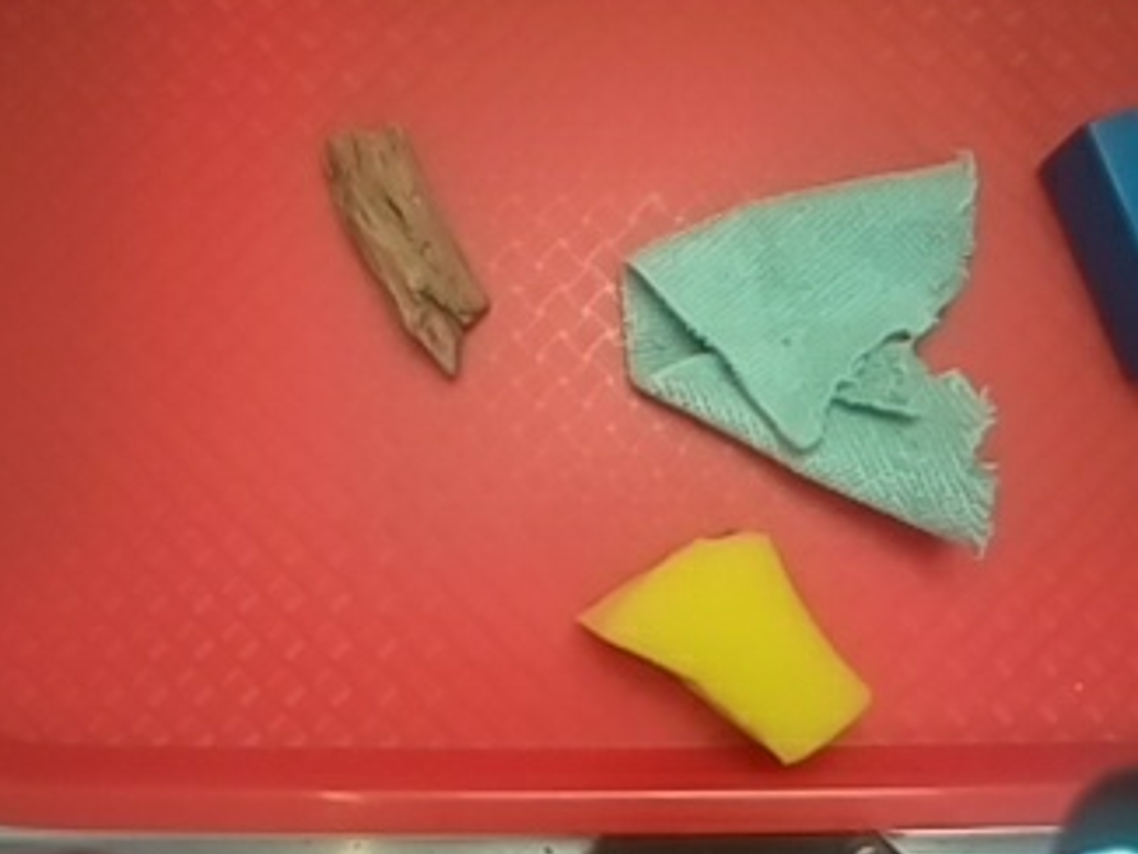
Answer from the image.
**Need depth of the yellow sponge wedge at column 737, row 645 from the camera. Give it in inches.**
~10.5 in.

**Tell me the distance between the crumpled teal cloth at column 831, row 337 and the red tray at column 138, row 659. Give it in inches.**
~7.4 in.

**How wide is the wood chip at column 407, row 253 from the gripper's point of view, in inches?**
~0.9 in.

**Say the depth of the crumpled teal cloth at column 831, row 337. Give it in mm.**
~279 mm.

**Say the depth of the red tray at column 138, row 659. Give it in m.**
~0.284 m.

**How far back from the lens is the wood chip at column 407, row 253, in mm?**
~278 mm.

